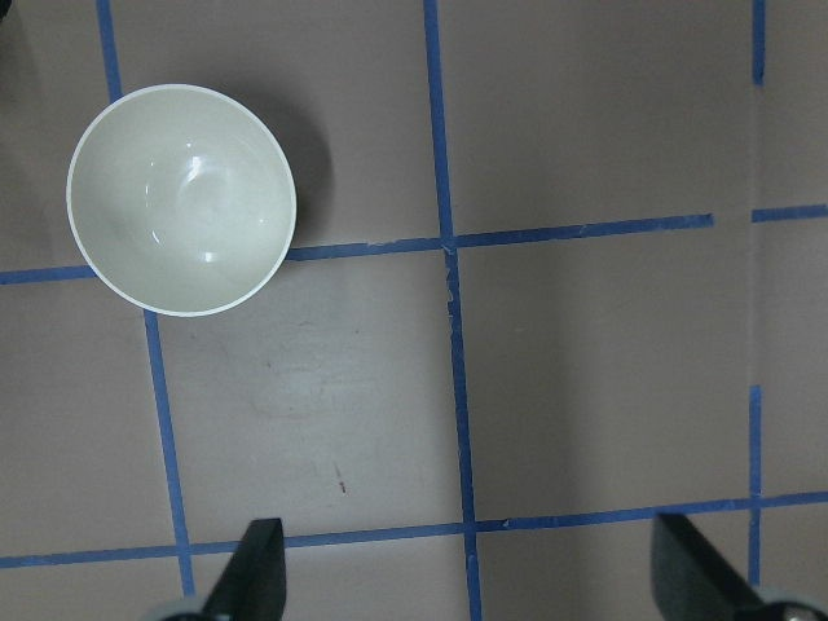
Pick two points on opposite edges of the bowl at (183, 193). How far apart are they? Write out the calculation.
Actual size ≈ 15.2 cm
Edges: (102, 279), (259, 122)
Size in the image = √((259 - 102)² + (279 - 122)²) = 222 px
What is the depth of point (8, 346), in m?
0.479
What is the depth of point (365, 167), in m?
0.460
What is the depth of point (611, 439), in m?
0.492
